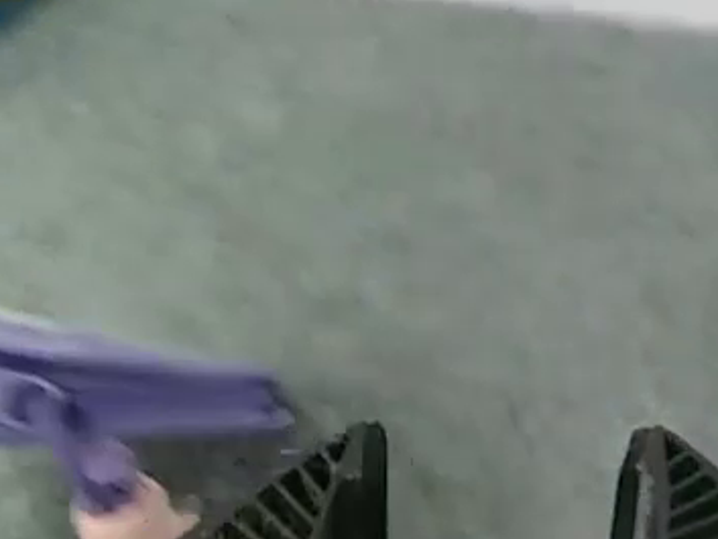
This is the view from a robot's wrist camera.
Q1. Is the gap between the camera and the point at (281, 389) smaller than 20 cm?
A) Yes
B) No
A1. B) No

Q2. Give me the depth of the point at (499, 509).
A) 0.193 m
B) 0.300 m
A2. B) 0.300 m

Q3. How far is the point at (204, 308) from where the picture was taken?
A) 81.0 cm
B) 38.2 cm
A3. B) 38.2 cm

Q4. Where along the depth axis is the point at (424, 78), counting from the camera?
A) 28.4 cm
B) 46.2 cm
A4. B) 46.2 cm

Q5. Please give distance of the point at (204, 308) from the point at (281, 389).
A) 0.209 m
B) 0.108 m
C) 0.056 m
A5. C) 0.056 m

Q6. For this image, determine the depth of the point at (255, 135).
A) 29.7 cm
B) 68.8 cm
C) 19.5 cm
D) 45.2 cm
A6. D) 45.2 cm

